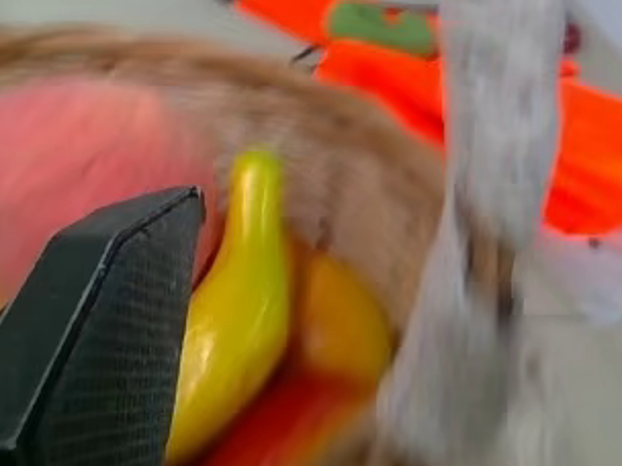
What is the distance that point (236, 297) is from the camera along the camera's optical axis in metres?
0.217

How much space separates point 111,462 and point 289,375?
0.493 feet

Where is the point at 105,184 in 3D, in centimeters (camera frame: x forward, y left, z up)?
(20.8, 5.2, 1.2)

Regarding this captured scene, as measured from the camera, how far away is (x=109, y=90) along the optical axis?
224 millimetres

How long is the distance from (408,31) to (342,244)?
0.288 metres

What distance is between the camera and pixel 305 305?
0.781ft

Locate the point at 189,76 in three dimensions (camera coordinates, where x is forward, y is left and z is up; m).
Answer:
(0.273, 0.041, 0.053)

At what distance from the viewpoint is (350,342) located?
237 millimetres

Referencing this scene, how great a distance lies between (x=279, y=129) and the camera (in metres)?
0.270

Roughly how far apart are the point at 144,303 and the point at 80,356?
0.015 m

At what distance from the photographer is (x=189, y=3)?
1.866 ft

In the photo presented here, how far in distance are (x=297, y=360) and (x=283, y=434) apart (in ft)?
0.083

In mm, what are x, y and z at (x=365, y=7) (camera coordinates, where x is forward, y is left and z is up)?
(549, -38, 156)

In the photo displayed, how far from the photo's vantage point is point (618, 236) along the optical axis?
38.2 centimetres

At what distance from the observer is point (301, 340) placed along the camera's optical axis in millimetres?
232

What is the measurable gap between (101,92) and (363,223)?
3.63 inches

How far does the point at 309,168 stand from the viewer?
26.8 cm
